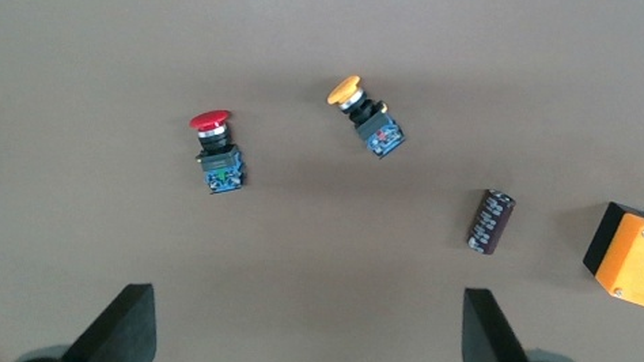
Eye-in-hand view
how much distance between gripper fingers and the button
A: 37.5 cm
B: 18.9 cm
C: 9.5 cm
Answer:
A
